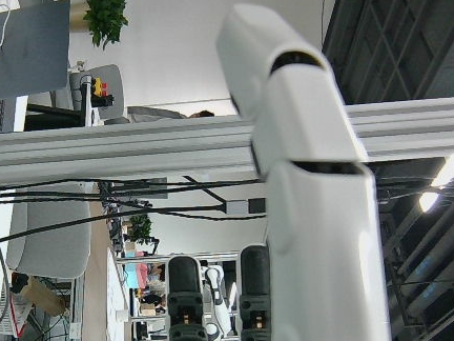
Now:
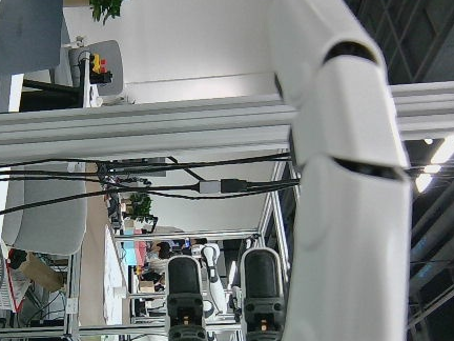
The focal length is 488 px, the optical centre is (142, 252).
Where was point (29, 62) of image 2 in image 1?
[35, 84]
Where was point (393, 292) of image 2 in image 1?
moved
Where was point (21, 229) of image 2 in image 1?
[24, 253]
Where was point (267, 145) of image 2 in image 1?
hidden
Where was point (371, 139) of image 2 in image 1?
moved
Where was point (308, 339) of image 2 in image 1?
on the gripper
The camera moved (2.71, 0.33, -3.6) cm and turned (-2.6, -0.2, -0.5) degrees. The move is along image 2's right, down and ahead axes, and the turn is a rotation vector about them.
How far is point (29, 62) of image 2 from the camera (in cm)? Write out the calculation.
Match in image 1: (35, 84)
Lens distortion: small
Without the rotation = (35, 84) rotated by (2.6, 0.2, 0.5) degrees = (37, 58)
Shift in x = 37 - 29 = 8 px, too small to triangulate
Estimated depth ≈ 117.9 cm
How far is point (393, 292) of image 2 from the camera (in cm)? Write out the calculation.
Match in image 1: it moved, so can't triangulate
Estimated depth ≈ 7.7 cm
